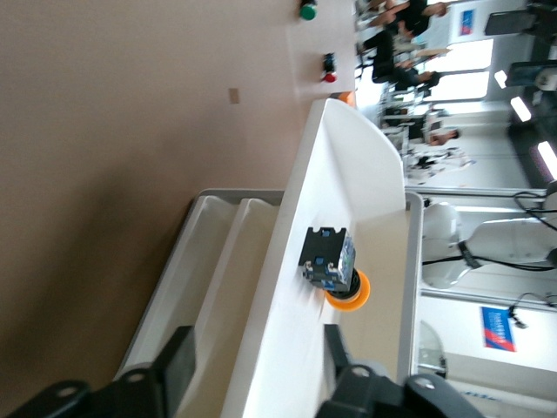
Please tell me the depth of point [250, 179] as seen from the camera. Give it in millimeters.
612 mm

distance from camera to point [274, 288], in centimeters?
20.3 cm

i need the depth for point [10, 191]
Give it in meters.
0.254 m

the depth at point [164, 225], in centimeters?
41.1 cm

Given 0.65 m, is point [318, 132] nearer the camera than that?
yes

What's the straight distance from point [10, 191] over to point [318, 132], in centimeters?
24.3 cm

